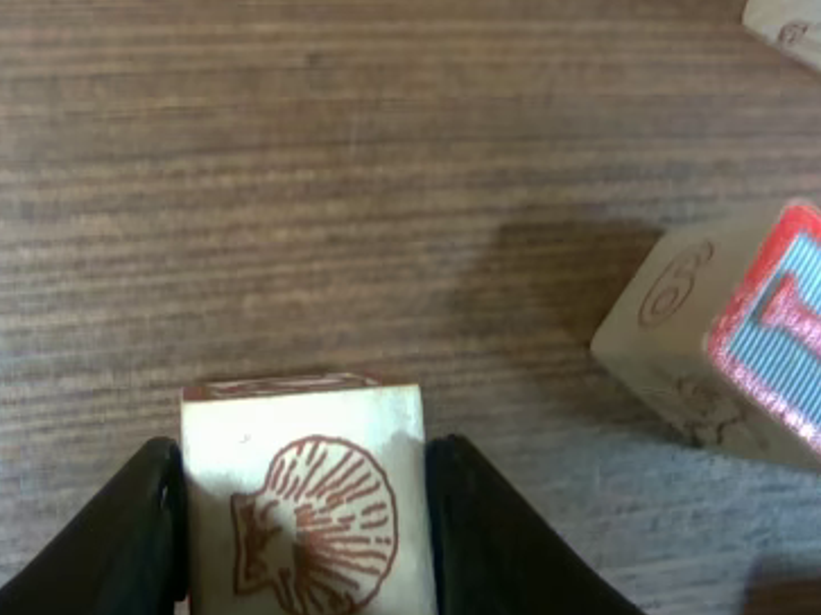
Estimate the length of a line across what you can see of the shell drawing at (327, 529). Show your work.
Actual size ≈ 2.0 cm
Edges: (234, 529), (396, 529)
Size in pixels = 396 − 234 = 162 px
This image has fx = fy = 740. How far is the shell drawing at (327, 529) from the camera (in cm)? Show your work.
Depth = focal length × actual size ÷ size in pixels = 740 × 2.0 ÷ 162 = 9.1 cm
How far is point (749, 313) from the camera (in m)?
0.102
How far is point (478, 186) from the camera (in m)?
0.133
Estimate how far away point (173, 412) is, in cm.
11.8
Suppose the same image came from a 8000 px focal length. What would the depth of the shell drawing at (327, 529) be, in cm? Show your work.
Depth = focal length × actual size ÷ size in pixels = 8000 × 2.0 ÷ 162 = 98.8 cm
